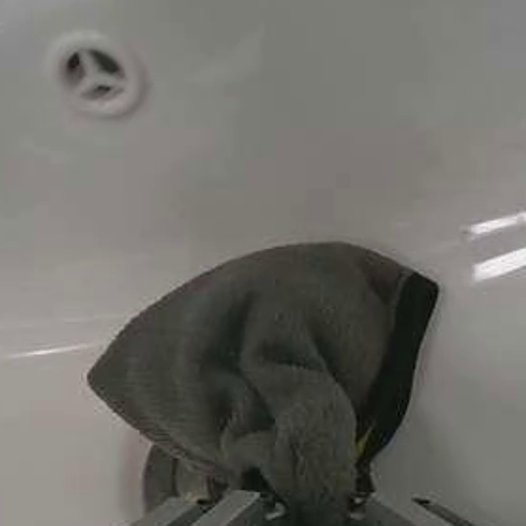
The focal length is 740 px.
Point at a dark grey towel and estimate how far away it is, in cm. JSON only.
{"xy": [264, 374], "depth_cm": 20.4}
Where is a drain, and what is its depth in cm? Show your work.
Position in the image: (100, 78)
Opposite edges: (78, 32), (120, 115)
Size in the image = √((120 - 78)² + (115 - 32)²) = 93 px
Physical size ≈ 2.7 cm
Depth = focal length × physical size / size in the image = 740 × 2.7 / 93 = 21.5 cm
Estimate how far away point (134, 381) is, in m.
0.23
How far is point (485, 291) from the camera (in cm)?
22.5
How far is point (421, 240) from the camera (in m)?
0.23
